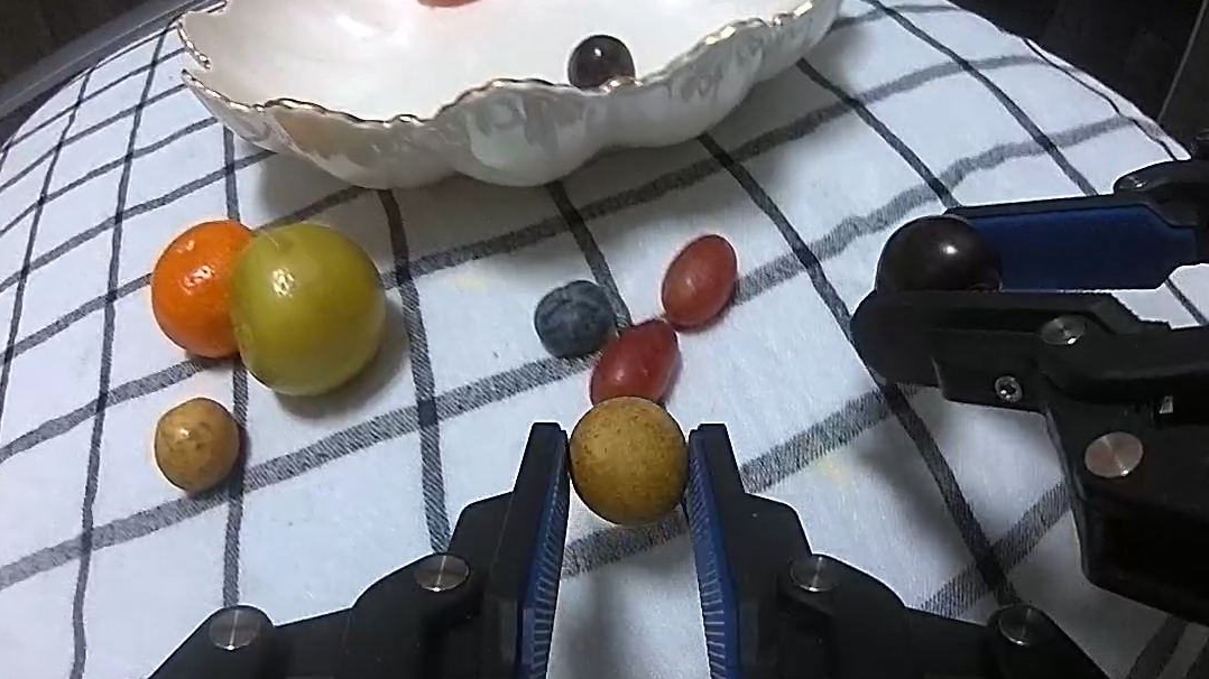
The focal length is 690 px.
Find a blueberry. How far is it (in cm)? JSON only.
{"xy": [575, 318], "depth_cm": 18.6}
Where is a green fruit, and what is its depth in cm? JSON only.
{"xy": [307, 303], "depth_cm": 16.4}
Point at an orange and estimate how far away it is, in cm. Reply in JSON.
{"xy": [188, 288], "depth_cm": 18.1}
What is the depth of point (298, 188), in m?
0.254
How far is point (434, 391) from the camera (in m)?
0.187
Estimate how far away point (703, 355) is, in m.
0.187
